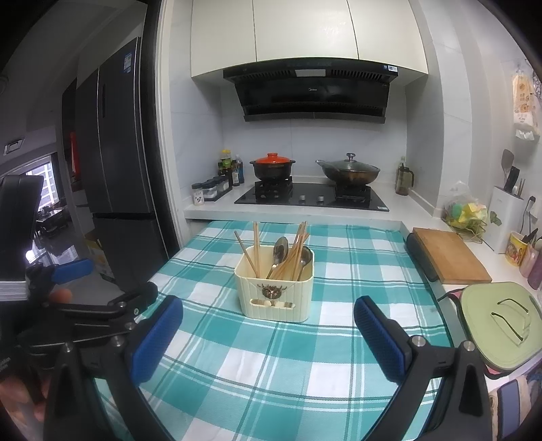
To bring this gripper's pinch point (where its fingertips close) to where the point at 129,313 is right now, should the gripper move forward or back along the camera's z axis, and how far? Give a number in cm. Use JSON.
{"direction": "back", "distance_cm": 2.4}

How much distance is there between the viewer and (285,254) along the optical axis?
47.7cm

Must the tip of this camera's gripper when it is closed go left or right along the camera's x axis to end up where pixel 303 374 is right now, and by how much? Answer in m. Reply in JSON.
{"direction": "right", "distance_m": 0.065}

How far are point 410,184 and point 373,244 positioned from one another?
25.68 inches

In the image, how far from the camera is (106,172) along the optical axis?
3.203 feet

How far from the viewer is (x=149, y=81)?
25.41 inches

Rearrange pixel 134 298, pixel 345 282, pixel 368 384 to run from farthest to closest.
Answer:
1. pixel 345 282
2. pixel 368 384
3. pixel 134 298

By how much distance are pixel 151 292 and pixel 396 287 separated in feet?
1.896

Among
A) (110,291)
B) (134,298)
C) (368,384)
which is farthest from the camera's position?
(110,291)

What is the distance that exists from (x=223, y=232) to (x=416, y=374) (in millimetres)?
847

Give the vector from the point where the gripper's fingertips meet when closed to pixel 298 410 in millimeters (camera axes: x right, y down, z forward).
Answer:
(50, 254, 121)

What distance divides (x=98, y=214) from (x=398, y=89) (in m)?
2.270

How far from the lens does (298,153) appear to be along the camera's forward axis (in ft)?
4.202

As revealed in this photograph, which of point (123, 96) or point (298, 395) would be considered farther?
point (123, 96)

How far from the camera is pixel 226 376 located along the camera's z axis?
318 millimetres

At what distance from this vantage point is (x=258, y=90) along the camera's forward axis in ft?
3.206

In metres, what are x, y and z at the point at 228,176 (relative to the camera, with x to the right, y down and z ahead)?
(-0.244, -0.368, 1.273)

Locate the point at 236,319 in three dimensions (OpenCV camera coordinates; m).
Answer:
(-0.072, 0.196, 0.451)

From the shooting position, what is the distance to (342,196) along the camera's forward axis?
1.001 metres

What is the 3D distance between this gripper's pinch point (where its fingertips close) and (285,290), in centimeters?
27.6

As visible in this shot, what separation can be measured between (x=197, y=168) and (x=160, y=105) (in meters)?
0.432

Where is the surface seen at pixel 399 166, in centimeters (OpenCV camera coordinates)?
(86.7, -44.8, 111.4)

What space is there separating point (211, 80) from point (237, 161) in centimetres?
58.2

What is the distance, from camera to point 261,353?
1.201 feet

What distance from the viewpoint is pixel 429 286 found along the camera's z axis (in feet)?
1.525

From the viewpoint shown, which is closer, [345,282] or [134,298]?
[134,298]

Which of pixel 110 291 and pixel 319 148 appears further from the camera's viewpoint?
pixel 110 291
